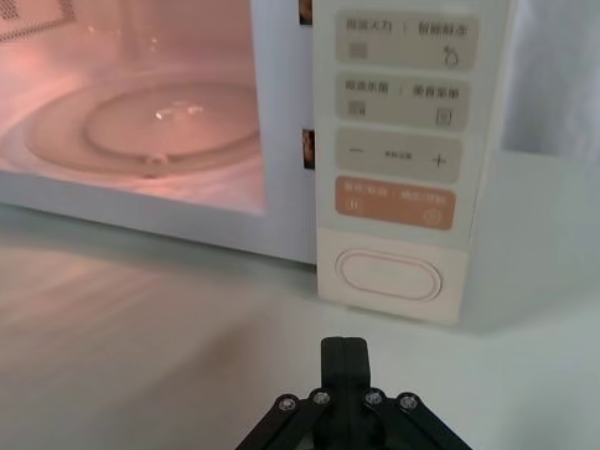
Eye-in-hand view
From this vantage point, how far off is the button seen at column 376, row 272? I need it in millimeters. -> From the viewpoint of this photo, the button seen at column 376, row 272 is 266 millimeters away.
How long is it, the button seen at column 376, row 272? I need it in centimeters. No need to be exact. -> A ruler laid along the button seen at column 376, row 272 would read about 6 centimeters.
